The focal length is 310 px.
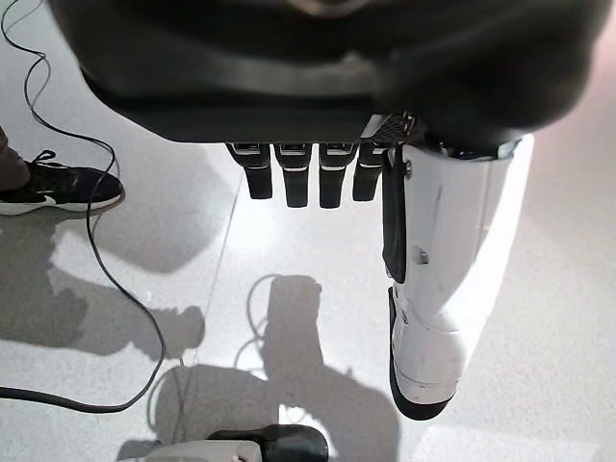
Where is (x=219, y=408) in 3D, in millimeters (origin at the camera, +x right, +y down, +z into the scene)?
(-157, 295, 510)

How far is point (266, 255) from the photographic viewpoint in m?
0.636

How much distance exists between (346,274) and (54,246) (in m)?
0.581

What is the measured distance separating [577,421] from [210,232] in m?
0.751

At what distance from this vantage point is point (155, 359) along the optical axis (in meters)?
0.538

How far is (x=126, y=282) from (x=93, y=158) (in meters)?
0.329

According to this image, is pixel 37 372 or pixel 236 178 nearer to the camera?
pixel 37 372

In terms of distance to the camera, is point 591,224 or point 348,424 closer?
point 348,424

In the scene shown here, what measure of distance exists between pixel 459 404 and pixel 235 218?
21.45 inches

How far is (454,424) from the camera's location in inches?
20.43

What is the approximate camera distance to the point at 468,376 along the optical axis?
0.554 meters

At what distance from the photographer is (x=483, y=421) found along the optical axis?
0.524 m

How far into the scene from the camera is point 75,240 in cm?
62.9

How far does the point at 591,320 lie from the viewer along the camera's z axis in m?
0.612

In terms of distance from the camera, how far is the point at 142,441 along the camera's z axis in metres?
0.485

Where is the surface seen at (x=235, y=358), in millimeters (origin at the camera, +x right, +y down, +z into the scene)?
(-141, 229, 545)

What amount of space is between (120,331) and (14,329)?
18.3 centimetres

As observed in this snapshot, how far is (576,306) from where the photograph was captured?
2.039 ft

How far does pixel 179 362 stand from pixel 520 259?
2.292 feet

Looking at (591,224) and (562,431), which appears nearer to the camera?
(562,431)

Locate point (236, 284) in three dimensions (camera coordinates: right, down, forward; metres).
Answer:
(-0.155, 0.111, 0.606)
